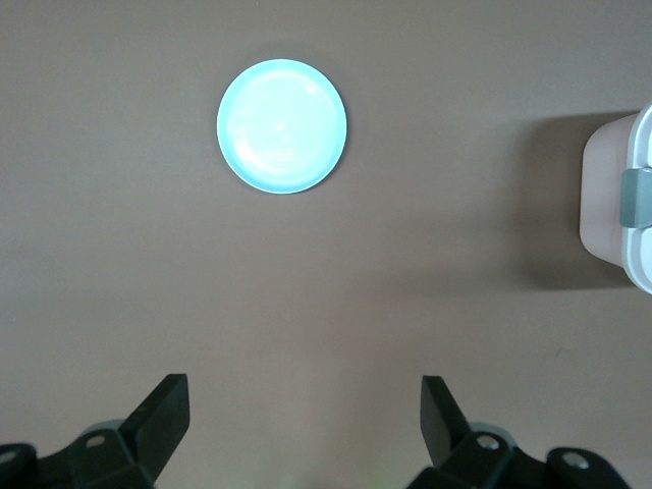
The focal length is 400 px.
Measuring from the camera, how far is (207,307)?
2.054ft

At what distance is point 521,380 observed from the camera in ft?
2.058

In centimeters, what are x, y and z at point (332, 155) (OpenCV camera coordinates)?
(0.5, -13.4, 56.7)

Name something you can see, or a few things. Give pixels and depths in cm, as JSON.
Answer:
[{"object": "light blue plate", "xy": [283, 125], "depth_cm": 56.6}, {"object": "grey handle", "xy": [637, 199], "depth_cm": 42.3}]

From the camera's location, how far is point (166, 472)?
2.232 feet

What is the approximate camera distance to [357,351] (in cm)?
62.9

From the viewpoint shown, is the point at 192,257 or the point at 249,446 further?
the point at 249,446

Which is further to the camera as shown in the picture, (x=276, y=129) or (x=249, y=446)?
(x=249, y=446)

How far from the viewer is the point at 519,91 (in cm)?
55.3

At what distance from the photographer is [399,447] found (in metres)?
0.655

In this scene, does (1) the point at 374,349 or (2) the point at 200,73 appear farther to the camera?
(1) the point at 374,349

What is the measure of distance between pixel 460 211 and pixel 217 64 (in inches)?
16.27

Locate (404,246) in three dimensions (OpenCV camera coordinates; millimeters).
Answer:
(114, -4, 597)

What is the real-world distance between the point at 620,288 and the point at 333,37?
1.862 ft

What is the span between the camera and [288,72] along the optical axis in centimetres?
55.0

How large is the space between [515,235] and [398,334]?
23.2 centimetres

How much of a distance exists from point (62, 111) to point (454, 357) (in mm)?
706

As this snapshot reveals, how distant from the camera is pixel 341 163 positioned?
0.580 meters
